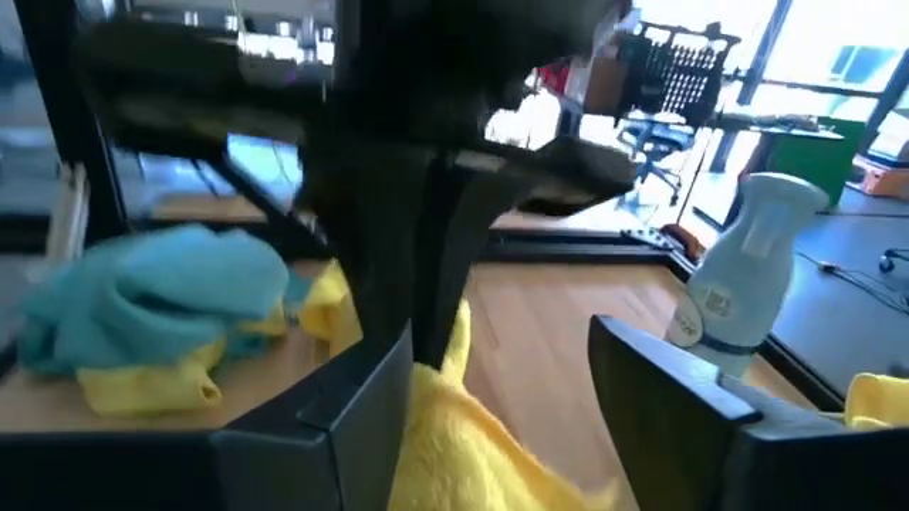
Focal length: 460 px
Suppose the picture were reflected as in a mirror. Where would the bottle at x=727, y=310 sit relative to the gripper, left or right? -> Left
Suppose a sheet of paper hides the photo's right half. Would most of the teal towel at x=159, y=291 be hidden? -> No
